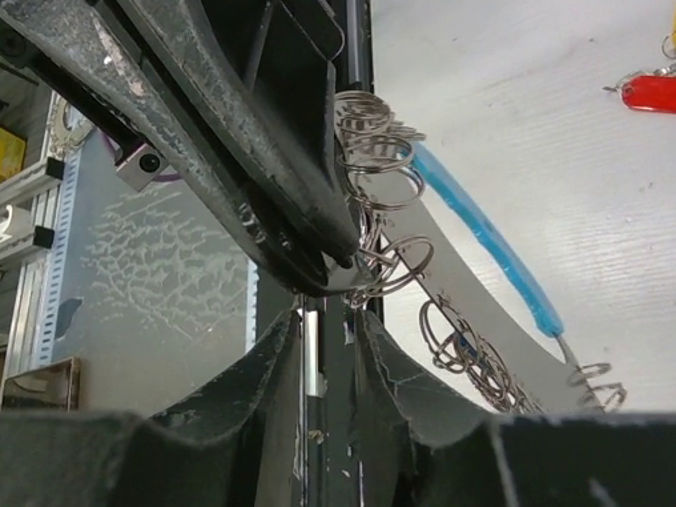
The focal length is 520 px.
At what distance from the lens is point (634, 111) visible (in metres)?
0.34

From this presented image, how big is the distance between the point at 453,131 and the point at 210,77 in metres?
0.35

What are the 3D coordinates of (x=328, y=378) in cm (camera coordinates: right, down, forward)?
(-0.8, 10.0, 41.3)

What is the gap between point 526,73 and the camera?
38.6 centimetres

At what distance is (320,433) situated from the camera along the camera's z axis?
403mm

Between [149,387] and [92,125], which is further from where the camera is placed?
[92,125]

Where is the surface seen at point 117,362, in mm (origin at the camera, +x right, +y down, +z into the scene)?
(-243, 121, 568)

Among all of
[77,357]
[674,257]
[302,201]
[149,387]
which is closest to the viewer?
[302,201]

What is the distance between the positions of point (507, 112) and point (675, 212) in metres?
0.14

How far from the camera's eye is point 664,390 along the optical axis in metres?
0.29

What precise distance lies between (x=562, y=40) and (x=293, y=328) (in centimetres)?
35.0

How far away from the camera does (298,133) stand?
0.384 feet

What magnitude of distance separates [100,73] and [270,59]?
2.01 inches

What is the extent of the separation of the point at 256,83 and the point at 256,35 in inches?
0.42

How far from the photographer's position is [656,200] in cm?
31.6

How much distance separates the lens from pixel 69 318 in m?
0.65

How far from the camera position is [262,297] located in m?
0.47

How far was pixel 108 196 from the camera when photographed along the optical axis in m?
0.67

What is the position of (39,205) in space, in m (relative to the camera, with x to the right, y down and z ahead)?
(-0.450, -0.072, 0.775)

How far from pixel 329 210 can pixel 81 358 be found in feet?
2.04

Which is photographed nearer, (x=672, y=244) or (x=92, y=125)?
(x=672, y=244)

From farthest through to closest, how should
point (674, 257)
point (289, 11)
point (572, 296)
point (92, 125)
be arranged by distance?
point (92, 125)
point (572, 296)
point (674, 257)
point (289, 11)

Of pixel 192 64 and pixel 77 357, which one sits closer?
pixel 192 64
